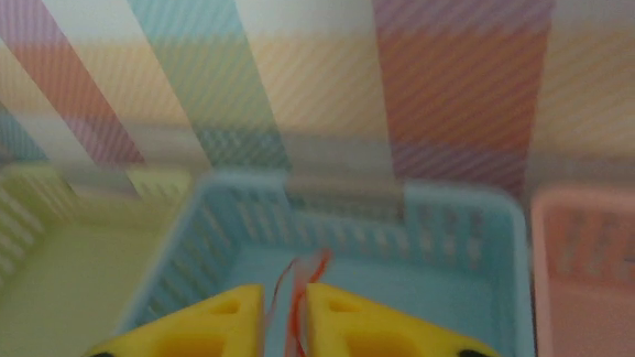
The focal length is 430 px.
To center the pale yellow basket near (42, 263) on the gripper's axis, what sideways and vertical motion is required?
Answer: Left: 0.229 m, down: 0.213 m.
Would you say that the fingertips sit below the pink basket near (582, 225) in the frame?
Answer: Yes.
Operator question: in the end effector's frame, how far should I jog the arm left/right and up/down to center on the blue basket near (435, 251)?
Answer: Right: 0.103 m, down: 0.120 m.
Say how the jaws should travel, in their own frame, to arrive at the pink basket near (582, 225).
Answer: Right: 0.168 m, down: 0.074 m, forward: 0.127 m.
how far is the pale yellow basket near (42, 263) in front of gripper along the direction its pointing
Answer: Approx. 0.250 m.
